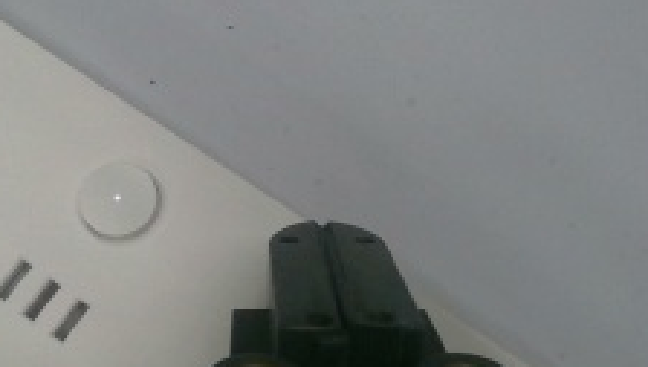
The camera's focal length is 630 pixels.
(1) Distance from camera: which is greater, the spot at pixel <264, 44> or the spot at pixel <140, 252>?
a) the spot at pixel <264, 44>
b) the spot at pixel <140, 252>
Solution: a
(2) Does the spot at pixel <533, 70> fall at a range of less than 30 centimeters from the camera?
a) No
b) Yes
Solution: b
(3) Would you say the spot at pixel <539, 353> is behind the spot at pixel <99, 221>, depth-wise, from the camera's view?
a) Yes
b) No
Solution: a
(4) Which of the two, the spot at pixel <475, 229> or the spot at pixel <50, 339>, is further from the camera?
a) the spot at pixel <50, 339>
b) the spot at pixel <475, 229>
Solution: b
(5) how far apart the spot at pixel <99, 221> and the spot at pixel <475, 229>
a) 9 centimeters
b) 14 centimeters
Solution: a
